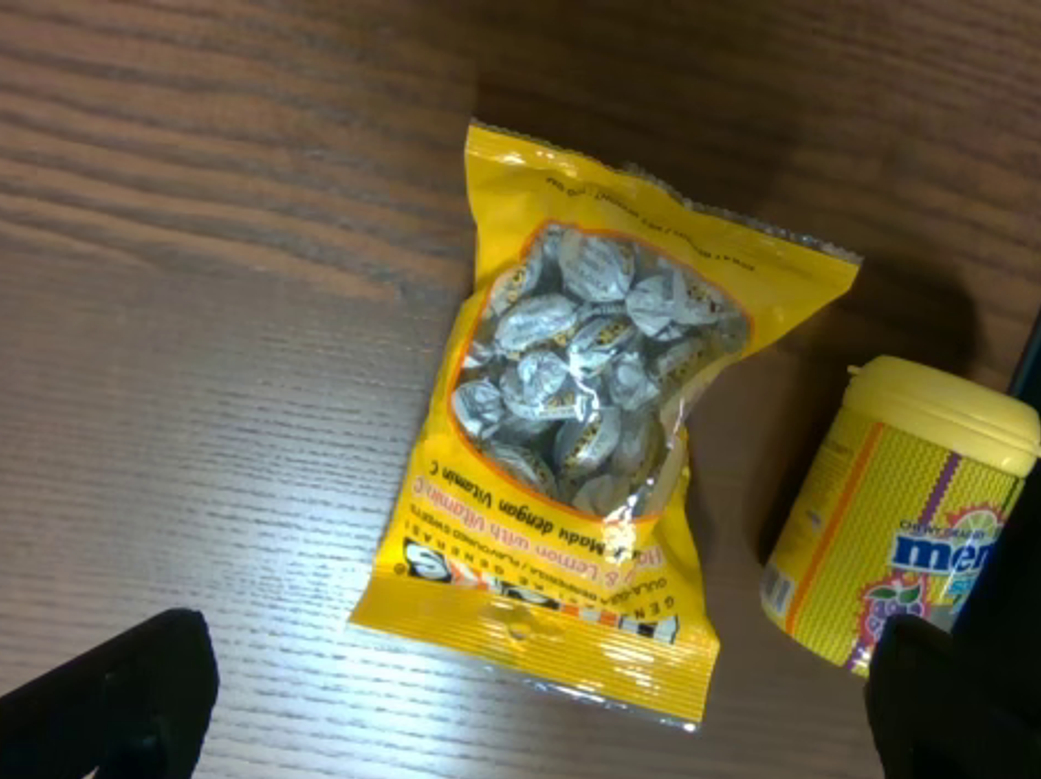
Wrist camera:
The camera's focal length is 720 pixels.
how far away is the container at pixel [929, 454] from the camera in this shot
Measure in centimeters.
It's roughly 20.2 cm from the lens.
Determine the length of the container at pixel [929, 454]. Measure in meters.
0.091 m.
